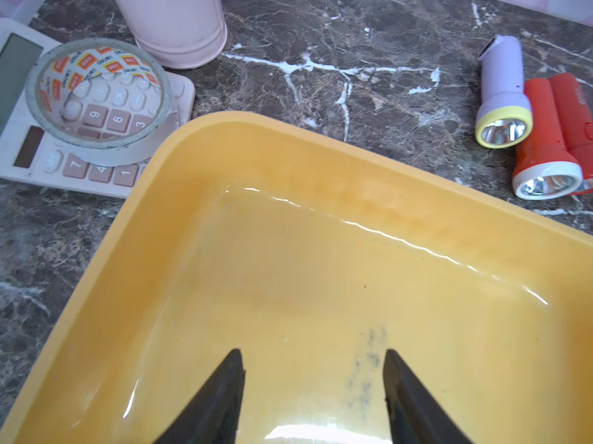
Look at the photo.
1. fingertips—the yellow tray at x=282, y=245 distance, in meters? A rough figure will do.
~0.12 meters
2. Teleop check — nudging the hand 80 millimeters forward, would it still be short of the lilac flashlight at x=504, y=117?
Yes
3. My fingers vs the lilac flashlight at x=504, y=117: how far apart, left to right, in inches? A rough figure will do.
Right 7 inches
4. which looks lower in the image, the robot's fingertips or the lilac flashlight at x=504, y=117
The robot's fingertips
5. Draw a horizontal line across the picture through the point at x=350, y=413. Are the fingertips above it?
Yes
